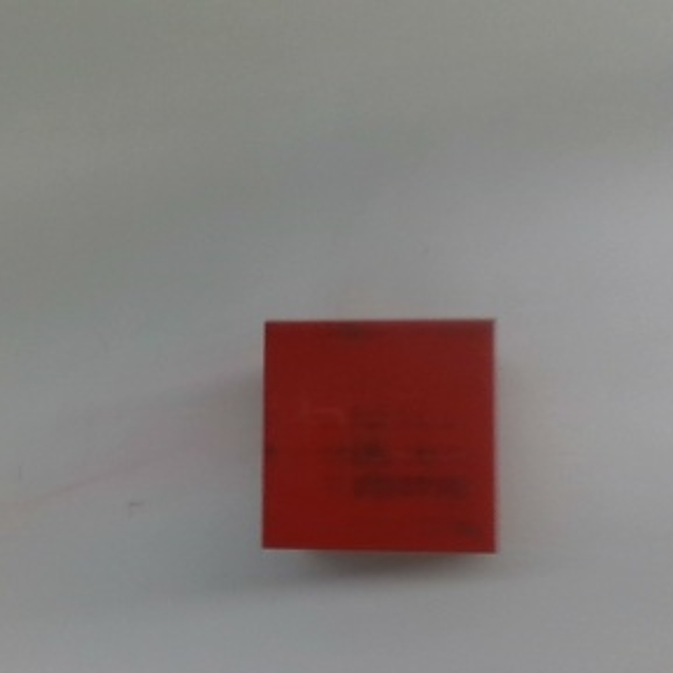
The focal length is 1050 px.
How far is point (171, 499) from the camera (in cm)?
28.7
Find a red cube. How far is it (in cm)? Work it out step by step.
Location: (380, 436)
Endpoints: (264, 436), (494, 436)
Size in the image = 494 - 264 = 230 px
True size ≈ 5.0 cm
Depth = focal length * true size / size in the image = 1050 * 5.0 / 230 = 22.8 cm
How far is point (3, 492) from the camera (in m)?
0.29
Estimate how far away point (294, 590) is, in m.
0.28
